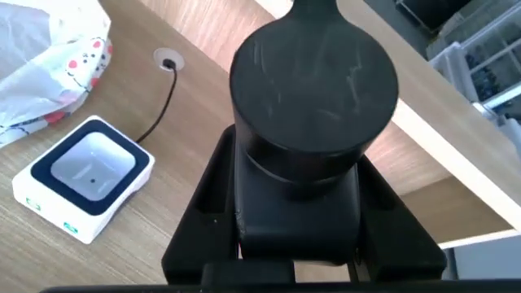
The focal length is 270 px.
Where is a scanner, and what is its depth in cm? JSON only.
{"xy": [85, 174], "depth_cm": 30.8}
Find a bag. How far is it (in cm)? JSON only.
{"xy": [49, 57], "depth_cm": 34.5}
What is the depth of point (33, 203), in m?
0.29
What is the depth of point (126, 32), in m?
0.48
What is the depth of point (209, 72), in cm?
53.1
